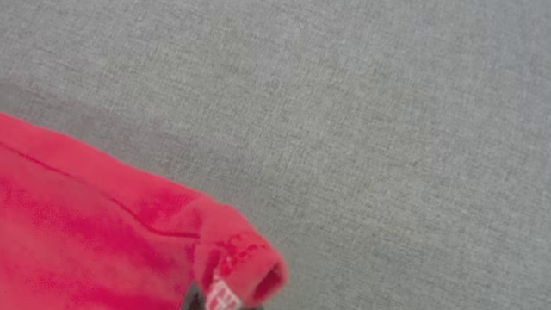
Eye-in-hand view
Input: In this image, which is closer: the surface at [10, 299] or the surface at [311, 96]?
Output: the surface at [10, 299]
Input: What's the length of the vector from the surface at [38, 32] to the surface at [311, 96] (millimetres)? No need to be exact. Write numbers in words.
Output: one hundred fifty-two millimetres
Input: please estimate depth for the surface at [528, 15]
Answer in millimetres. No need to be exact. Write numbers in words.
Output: two hundred seventy millimetres
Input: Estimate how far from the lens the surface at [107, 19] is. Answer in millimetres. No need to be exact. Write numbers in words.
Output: two hundred thirty-two millimetres
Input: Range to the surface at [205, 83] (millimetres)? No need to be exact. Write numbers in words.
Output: two hundred twenty-three millimetres
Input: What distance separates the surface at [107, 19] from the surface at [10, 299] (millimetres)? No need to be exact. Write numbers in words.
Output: one hundred fifty-five millimetres
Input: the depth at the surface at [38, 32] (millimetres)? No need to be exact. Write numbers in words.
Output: two hundred twenty-five millimetres
